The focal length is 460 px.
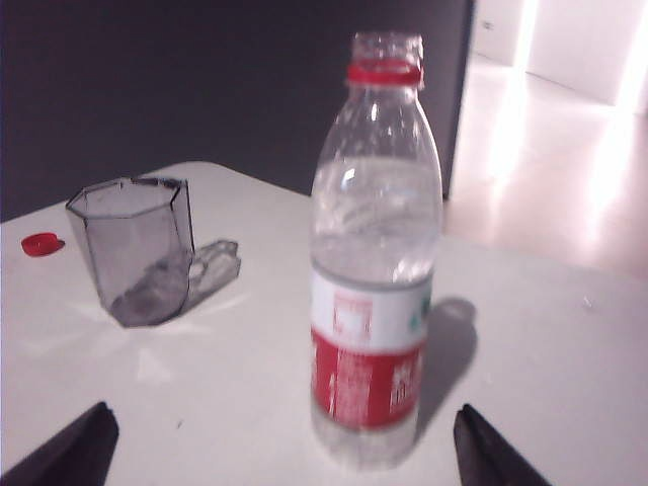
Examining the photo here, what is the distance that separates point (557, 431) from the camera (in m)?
0.29

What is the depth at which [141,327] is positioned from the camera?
1.243ft

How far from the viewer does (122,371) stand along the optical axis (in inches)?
13.27

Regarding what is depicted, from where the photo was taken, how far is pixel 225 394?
0.32m

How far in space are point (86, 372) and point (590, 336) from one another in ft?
1.28

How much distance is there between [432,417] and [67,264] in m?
0.38

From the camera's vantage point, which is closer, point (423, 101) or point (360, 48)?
point (360, 48)

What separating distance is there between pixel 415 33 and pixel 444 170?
77.5cm

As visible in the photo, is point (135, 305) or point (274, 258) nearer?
point (135, 305)

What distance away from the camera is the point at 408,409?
25.4cm

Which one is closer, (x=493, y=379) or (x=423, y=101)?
(x=493, y=379)

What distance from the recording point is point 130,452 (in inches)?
10.93

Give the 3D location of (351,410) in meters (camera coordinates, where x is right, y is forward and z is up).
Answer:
(0.012, 0.243, -0.089)

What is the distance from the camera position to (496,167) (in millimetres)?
3029

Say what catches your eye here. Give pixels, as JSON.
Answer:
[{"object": "upright mineral water bottle", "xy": [373, 253]}]

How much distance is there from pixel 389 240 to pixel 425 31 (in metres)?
1.99

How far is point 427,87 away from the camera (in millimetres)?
2091

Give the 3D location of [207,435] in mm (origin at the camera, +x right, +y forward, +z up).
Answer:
(-76, 288, -121)
